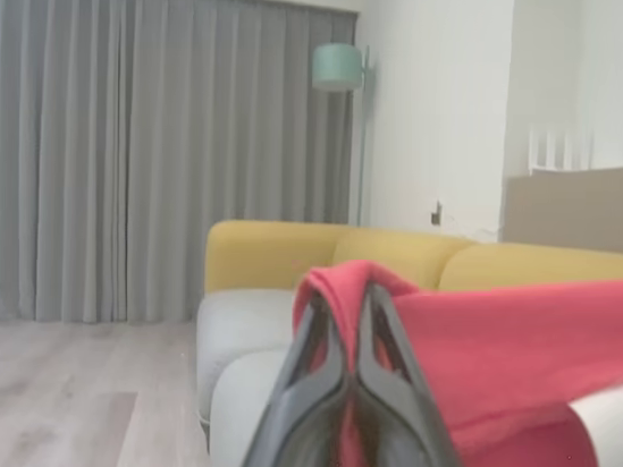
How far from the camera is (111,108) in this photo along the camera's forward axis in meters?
3.433

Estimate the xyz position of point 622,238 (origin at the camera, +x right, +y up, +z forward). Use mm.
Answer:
(752, -13, 1297)

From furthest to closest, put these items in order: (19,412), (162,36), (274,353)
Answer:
(162,36), (19,412), (274,353)

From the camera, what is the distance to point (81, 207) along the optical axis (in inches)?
133.94

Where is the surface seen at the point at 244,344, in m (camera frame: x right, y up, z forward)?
(-0.189, -0.320, 1.598)

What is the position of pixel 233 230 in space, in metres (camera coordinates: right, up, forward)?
(-0.377, 0.009, 2.755)

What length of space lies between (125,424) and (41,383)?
1.907ft

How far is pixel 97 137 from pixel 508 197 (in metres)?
2.545

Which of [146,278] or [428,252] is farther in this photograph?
[146,278]

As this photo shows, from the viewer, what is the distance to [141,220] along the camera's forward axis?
3.478 meters

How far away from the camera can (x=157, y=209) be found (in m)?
3.492

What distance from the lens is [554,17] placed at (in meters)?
1.874

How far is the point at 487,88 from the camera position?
1.989 m

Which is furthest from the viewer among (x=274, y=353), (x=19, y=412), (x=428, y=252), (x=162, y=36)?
(x=162, y=36)

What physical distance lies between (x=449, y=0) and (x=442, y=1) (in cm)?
7.6

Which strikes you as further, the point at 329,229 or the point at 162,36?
the point at 162,36

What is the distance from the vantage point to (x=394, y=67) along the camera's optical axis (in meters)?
2.968

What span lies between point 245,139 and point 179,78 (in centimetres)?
53.6

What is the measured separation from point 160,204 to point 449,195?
1.943m

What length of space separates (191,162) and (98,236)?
0.713 metres

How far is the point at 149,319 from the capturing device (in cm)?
349.3

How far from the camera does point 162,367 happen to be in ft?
8.287
